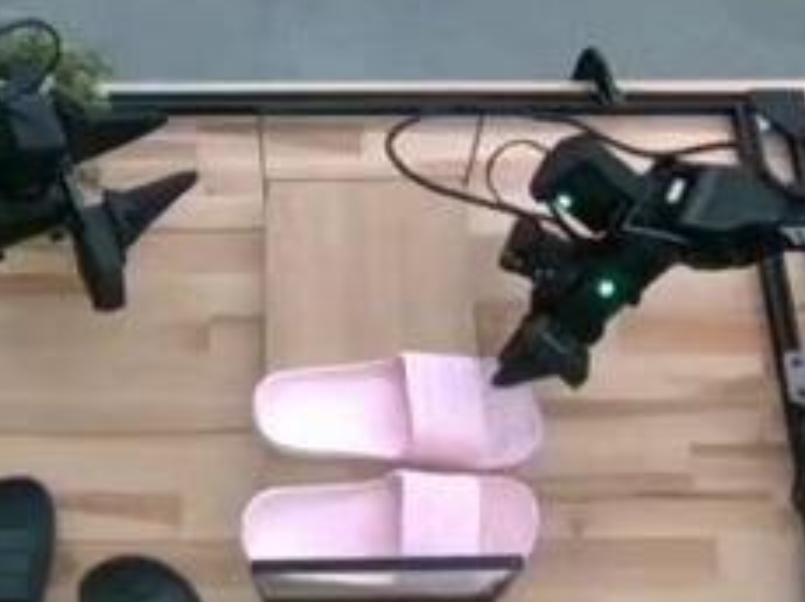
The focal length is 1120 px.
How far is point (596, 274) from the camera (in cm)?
90.7
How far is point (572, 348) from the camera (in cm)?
87.0
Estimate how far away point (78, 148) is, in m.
0.775
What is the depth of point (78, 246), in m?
0.693
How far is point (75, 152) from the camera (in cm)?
77.7
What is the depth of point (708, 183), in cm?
83.0
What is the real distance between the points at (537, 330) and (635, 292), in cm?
10.1
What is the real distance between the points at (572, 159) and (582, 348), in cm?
15.0
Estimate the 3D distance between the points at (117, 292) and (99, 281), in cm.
2.1
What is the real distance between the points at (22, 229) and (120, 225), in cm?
6.6
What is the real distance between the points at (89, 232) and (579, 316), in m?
0.432
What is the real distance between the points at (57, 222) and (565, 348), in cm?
40.1
